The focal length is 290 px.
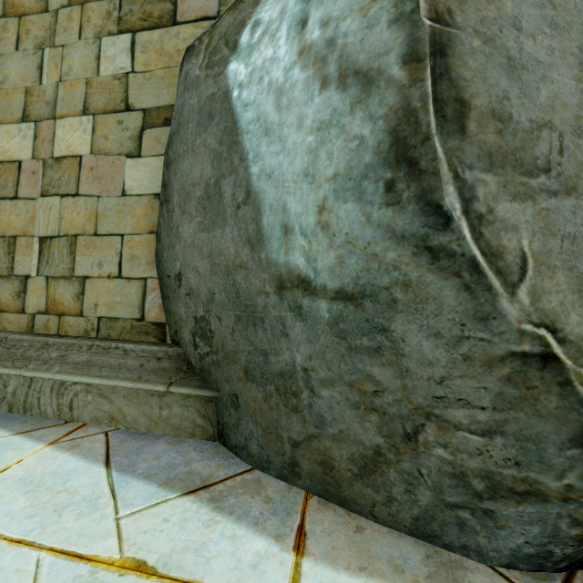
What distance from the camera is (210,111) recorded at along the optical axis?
1.54 m

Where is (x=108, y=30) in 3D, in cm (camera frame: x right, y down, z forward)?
(-148, -211, 236)

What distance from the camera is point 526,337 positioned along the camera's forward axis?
33.4 inches

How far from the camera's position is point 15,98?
98.6 inches

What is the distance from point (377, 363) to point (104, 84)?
295 centimetres

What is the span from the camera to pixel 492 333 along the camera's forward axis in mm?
885

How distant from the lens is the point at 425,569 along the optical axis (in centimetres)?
102

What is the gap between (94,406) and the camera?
1.92 meters

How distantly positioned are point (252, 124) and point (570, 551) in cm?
199

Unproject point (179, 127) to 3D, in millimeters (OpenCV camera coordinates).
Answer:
(-686, -1011, 1792)

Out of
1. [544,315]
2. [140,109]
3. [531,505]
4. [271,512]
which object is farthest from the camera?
[140,109]

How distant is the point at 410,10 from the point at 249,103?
0.71 meters

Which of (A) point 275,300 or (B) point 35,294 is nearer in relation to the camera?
(A) point 275,300

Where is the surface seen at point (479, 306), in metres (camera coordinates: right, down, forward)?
(0.57, 0.05, 0.88)

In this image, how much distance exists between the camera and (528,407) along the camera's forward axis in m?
0.88

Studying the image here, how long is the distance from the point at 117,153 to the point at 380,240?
2317mm

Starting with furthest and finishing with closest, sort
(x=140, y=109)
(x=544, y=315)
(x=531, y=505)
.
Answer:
(x=140, y=109) > (x=531, y=505) > (x=544, y=315)

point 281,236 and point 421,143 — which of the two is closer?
point 421,143

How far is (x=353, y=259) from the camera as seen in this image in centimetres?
105

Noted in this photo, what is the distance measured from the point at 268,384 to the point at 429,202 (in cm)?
104

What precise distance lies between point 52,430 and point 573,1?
10.6 feet

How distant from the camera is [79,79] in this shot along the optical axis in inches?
94.2

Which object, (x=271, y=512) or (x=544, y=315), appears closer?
(x=544, y=315)
